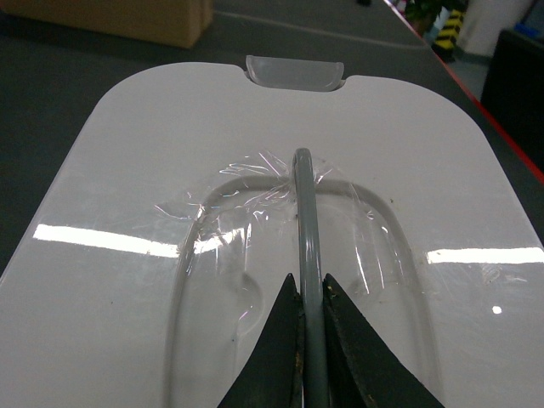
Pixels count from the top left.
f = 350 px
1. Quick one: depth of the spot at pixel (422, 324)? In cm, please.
12.9 cm
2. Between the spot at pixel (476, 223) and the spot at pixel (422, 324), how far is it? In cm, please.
6.3 cm
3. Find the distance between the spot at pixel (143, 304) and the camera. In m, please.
0.123 m
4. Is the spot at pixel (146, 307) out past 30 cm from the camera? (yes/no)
No
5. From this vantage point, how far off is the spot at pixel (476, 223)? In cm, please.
16.1 cm
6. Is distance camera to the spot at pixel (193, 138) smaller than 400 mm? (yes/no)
Yes
